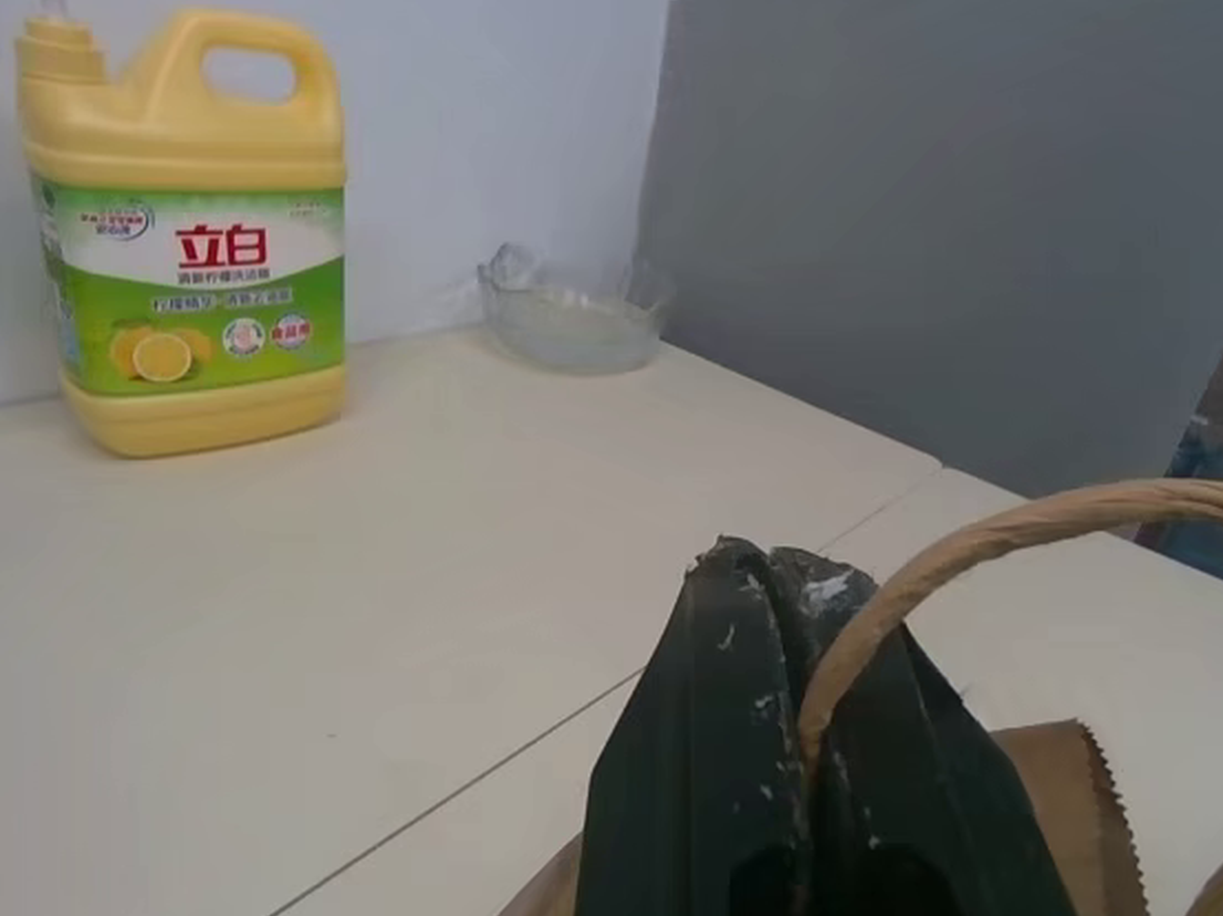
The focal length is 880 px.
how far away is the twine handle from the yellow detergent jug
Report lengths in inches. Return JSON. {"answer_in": 18.6}
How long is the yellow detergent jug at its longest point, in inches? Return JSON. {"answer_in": 8.6}
